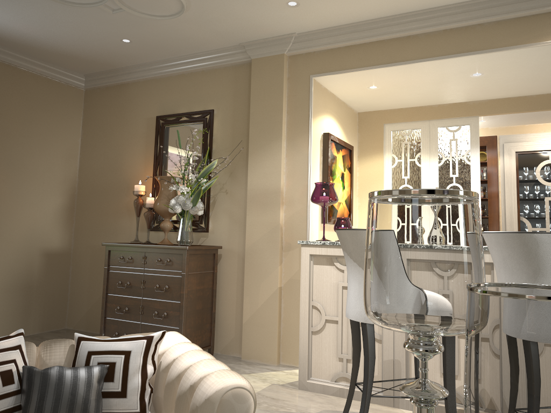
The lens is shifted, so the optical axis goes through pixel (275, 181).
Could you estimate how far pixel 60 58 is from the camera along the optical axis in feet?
13.6

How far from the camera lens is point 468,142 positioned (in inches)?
157

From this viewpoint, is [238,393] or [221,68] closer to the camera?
[238,393]

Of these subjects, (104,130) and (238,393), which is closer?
(238,393)

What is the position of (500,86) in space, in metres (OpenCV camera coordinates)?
(1.70, -0.71, 3.61)

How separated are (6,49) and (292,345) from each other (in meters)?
3.28

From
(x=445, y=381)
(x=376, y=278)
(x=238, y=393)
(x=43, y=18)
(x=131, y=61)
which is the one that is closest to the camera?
(x=376, y=278)

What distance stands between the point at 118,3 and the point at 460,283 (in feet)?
9.47

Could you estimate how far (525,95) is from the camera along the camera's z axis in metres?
3.81

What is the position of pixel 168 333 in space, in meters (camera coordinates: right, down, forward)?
(-0.37, 0.52, 1.63)

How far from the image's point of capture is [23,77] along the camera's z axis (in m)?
4.08

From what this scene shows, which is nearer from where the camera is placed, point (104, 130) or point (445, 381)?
point (445, 381)

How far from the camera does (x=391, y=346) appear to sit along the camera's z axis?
2.59 meters

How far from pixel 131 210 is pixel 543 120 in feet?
13.9

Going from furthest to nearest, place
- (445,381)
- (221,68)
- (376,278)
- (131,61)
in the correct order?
(131,61)
(221,68)
(445,381)
(376,278)

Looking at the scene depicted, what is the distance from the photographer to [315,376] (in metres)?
2.81

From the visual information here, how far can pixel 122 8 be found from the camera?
313 centimetres

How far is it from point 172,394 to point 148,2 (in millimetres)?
2543

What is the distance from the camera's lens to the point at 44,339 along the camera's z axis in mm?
3916

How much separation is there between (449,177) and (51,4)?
328 centimetres

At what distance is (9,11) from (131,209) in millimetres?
1777

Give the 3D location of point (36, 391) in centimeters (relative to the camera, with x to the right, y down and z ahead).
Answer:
(-61, 54, 122)

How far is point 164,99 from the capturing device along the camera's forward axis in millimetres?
4151
